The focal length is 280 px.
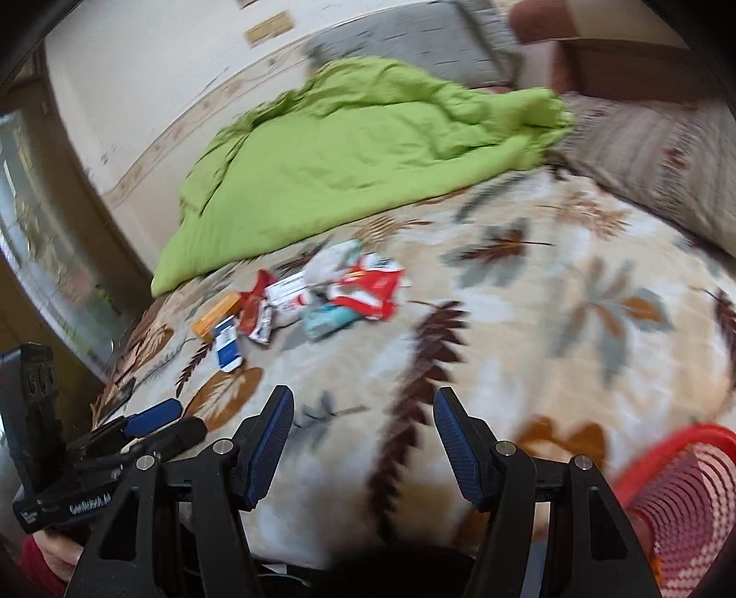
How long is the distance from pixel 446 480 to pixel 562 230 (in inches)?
13.14

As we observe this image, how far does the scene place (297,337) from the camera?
357 millimetres

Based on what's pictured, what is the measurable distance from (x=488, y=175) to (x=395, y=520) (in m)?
0.598

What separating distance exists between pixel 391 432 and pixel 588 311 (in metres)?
0.212

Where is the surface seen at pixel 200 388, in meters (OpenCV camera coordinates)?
(-0.235, 0.101, 0.352)

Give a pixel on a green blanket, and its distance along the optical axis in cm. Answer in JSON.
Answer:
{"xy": [345, 160], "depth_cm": 60.1}

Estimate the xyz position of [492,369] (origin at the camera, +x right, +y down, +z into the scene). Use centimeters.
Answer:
(10.6, 4.2, 21.1)

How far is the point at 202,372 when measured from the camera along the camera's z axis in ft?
1.246

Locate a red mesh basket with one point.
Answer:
(680, 483)

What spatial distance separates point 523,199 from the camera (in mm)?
390

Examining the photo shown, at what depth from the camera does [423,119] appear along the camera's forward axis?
55.1 centimetres

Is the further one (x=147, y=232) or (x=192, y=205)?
(x=147, y=232)

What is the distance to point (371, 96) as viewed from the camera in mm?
583

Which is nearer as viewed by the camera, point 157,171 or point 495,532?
point 495,532

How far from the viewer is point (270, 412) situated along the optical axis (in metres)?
0.098

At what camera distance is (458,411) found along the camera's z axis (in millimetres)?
97

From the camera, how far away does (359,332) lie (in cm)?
31.4

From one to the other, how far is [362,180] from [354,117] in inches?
8.40

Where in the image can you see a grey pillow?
(645, 160)

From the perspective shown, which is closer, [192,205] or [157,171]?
[192,205]
